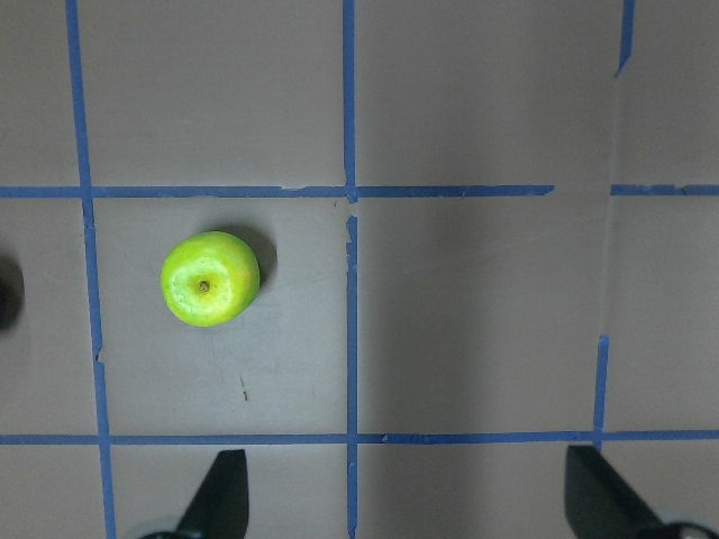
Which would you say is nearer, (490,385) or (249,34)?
(249,34)

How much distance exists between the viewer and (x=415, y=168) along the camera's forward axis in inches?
18.45

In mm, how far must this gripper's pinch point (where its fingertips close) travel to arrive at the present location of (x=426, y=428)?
361

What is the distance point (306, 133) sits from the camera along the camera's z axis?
0.463m

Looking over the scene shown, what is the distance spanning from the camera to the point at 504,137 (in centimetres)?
46.5

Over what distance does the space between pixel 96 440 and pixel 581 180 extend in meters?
0.520

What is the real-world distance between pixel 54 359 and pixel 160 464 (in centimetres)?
14.2

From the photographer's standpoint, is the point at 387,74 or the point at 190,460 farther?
the point at 190,460

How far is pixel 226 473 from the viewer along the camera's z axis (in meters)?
0.130

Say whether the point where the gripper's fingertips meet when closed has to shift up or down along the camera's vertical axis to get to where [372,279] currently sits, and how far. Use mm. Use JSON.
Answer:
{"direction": "up", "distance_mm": 51}

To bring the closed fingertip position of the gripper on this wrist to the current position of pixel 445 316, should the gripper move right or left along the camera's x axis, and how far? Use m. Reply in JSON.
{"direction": "right", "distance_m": 0.065}

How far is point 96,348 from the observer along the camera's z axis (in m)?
0.491

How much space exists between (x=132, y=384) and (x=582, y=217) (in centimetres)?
45.0

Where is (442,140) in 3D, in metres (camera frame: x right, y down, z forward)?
(0.071, -0.117, 0.465)

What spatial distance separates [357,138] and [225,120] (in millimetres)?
118

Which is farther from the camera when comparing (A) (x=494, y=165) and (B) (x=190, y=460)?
(B) (x=190, y=460)

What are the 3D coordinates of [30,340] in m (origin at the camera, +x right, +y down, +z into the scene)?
(-0.312, 0.065, 0.489)

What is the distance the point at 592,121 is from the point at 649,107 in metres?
0.052

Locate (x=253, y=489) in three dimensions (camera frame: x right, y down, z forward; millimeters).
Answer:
(-107, 214, 513)

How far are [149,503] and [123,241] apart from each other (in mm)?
260

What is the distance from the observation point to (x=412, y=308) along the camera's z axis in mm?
488

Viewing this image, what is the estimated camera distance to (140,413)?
1.643 feet

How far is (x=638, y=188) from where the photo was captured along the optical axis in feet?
1.552

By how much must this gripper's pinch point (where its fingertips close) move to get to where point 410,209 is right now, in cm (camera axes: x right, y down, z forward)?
(3.1, -11.4, 31.4)

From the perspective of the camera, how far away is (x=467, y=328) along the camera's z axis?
491mm
